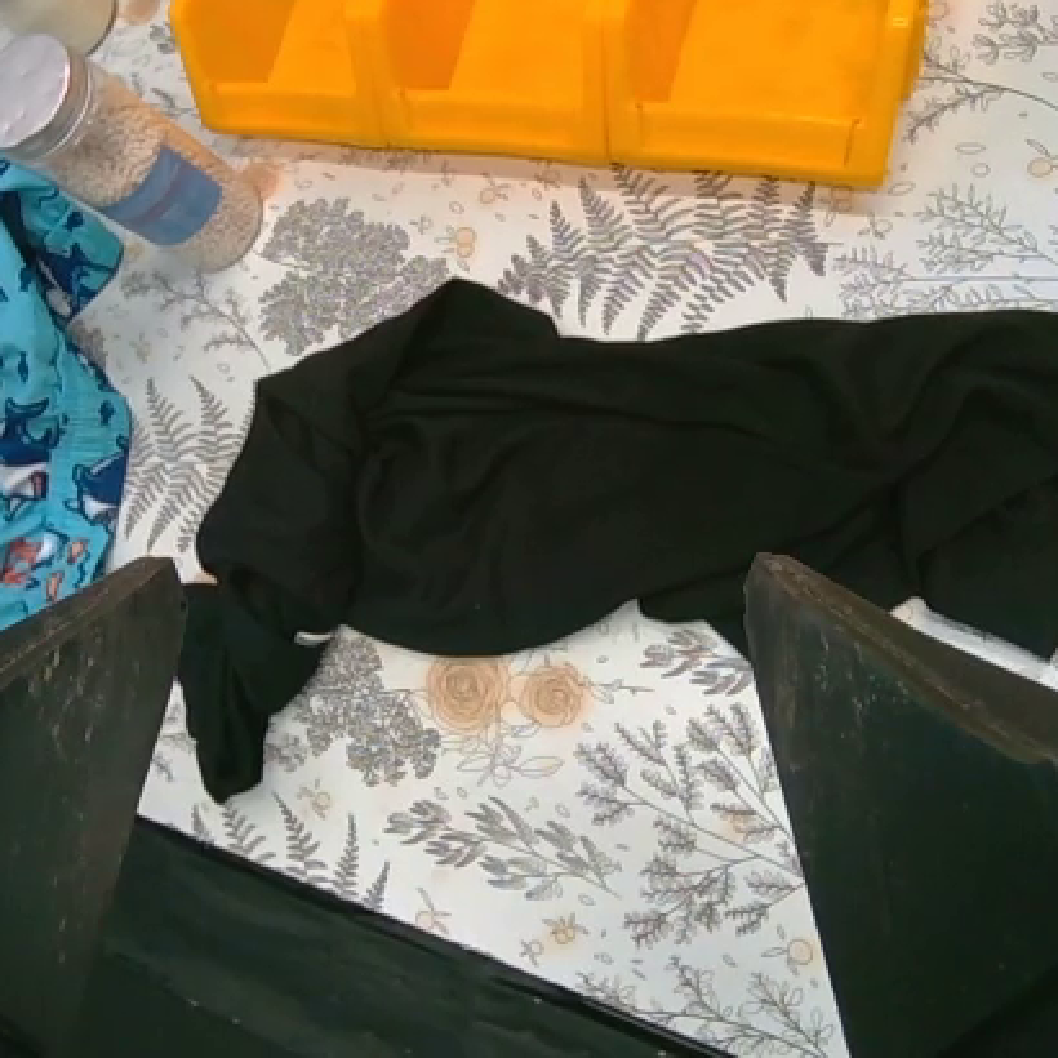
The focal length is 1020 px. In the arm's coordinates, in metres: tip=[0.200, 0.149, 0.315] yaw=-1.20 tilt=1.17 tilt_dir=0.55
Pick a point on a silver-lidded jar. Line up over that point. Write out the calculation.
Silver-lidded jar: at (122, 143)
Going straight down, the gripper lands at: (759, 672)
Error right in the image ≈ -0.256 m
Error up in the image ≈ 0.240 m
Image right, in the arm's axes = (cos(yaw), sin(yaw)) = (cos(-1.20), sin(-1.20)) = (0.362, -0.932)
Image up, in the arm's axes = (-sin(yaw), cos(yaw)) = (0.932, 0.362)
Move = error right × image right + error up × image up = -0.256 × (0.362, -0.932) + 0.240 × (0.932, 0.362) = (0.131, 0.325) m
New position = tip + move = (0.200, 0.149) + (0.131, 0.325) = (0.331, 0.474) m
Length of the move = √(0.131² + 0.325²) = 0.350 m
Already lined up (within 0.02 m)? 0.350 ≥ 0.02, so no
